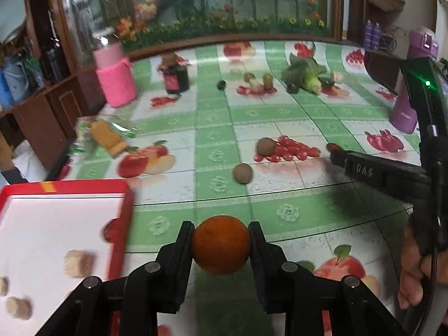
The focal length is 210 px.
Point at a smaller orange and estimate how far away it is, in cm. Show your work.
Position in the image: (220, 243)
Edge pixels: (191, 244), (250, 244)
Span in the image = 250 - 191 = 59 px
Real span ≈ 2.9 cm
Distance = focal length * real span / span in the image = 210 * 2.9 / 59 = 10.3 cm
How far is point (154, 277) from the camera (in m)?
0.070
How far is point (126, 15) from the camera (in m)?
0.898
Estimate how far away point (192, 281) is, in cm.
16.5
